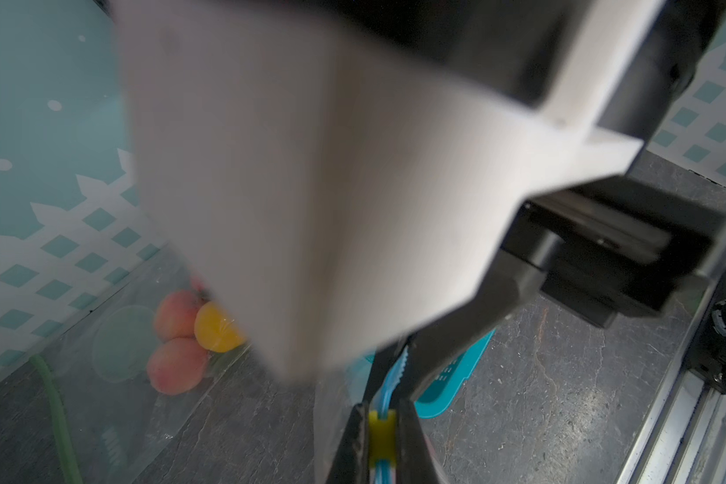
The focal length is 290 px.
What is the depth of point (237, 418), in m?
0.408
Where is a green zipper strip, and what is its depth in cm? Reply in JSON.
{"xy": [68, 464], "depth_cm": 39.1}
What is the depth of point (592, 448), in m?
0.374
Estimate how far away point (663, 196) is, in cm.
7.1
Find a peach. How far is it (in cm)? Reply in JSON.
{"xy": [176, 365], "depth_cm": 38.9}
